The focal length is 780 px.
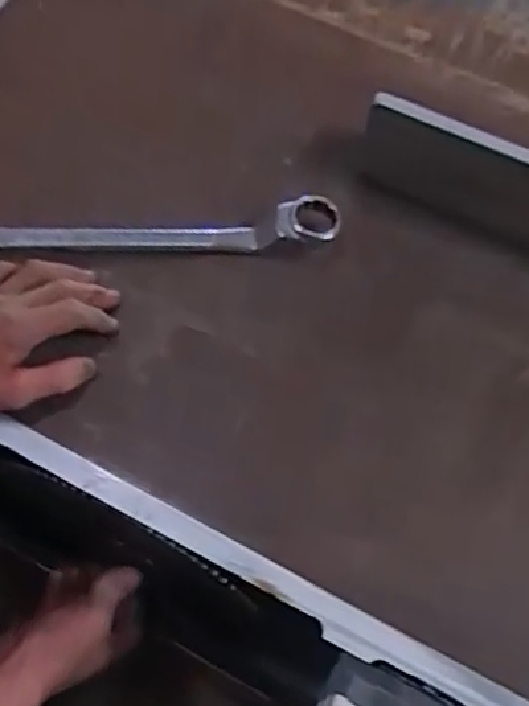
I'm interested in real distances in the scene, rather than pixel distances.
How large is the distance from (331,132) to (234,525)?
388mm

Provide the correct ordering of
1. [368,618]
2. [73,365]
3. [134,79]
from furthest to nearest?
[134,79], [73,365], [368,618]

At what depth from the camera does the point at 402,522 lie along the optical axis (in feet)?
1.881

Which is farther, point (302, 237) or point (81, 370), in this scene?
point (302, 237)

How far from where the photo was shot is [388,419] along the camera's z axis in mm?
612

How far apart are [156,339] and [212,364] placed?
52 millimetres

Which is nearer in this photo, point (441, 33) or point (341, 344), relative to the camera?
point (341, 344)

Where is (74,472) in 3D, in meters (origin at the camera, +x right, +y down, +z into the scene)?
(-0.146, 0.092, 0.588)

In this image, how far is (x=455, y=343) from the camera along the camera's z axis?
0.655 metres

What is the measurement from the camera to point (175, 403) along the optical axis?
61.7 cm

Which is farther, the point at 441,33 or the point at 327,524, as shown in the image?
the point at 441,33

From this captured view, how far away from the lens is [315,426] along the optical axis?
0.611 m

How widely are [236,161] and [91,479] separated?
34.3 cm

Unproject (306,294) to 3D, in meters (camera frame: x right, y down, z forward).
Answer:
(0.035, -0.049, 0.666)

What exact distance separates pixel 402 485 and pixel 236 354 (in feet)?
0.559

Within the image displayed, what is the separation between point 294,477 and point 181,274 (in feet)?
0.678

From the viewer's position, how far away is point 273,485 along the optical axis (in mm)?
590

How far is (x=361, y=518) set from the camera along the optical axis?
575mm

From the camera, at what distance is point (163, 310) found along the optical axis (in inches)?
25.99

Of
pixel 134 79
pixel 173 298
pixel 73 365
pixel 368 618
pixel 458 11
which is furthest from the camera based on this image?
pixel 458 11

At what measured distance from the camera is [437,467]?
0.592 meters

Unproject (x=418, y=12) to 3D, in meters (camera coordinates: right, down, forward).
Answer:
(0.159, -0.353, 0.847)

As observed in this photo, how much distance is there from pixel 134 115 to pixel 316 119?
0.576 feet
